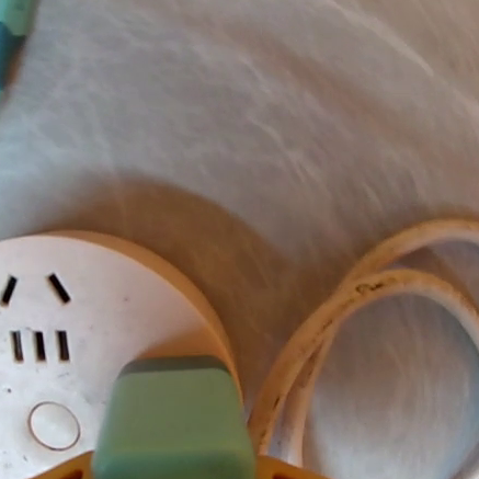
<question>what sideways move puts the gripper in line with the round socket? Reply in plain English.</question>
<answer>It comes to 4.4 centimeters to the left.</answer>
<question>Robot, how far are your fingertips from the green plug? Reply in plain English.</question>
<answer>Roughly 2.6 centimeters.</answer>
<question>Determine the axial distance between the fingertips and the round socket. Reply in plain English.</question>
<answer>2.8 centimeters in the pointing direction.</answer>
